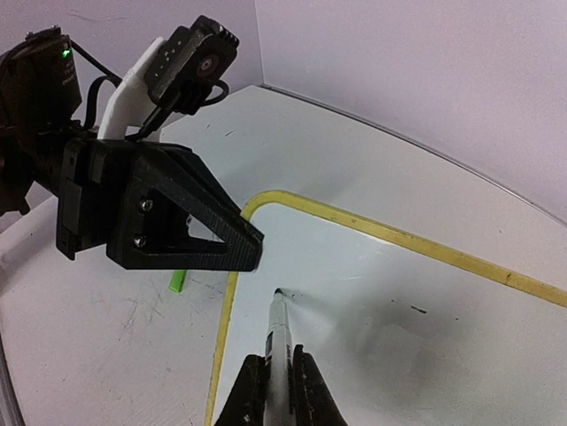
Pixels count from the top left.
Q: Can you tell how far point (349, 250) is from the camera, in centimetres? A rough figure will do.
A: ~13 centimetres
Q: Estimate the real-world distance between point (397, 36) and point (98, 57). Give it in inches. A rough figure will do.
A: ~21 inches
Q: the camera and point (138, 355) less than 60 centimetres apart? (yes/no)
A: yes
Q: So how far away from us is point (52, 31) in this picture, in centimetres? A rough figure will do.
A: ~14 centimetres
